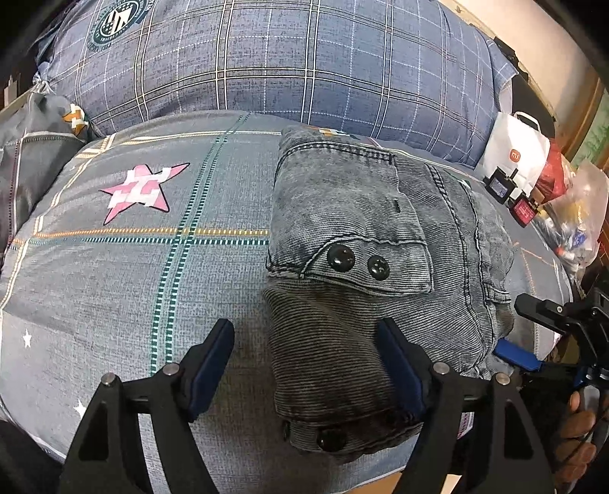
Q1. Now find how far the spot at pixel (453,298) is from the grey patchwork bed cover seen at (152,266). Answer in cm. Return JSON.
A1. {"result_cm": 20.9}

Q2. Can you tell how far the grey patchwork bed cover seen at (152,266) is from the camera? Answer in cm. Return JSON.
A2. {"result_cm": 14.3}

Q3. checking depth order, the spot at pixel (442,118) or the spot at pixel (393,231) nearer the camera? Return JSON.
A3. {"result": "spot at pixel (393,231)"}

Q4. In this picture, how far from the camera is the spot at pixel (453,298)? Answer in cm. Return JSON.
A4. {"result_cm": 13.1}

